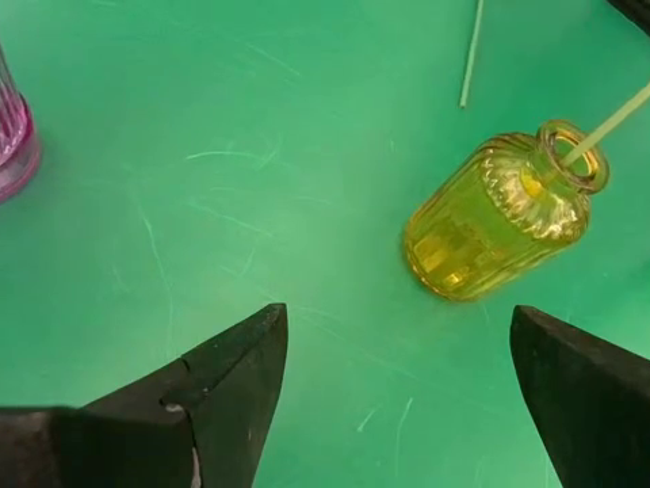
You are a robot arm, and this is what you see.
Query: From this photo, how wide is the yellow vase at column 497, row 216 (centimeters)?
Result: 5.5 centimeters, roughly.
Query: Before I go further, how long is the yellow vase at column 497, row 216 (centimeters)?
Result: About 10.5 centimeters, I think.
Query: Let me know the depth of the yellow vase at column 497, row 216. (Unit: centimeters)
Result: About 18.6 centimeters from the camera.
